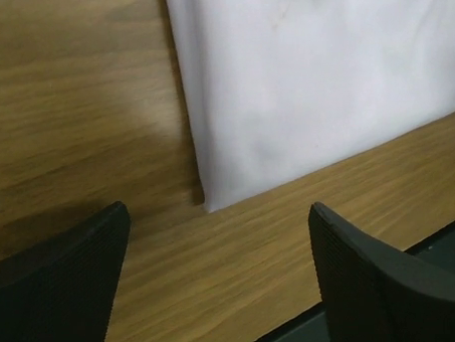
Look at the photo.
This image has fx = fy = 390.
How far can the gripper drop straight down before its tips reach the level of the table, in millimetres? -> 28 millimetres
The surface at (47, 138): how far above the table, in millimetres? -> 0 millimetres
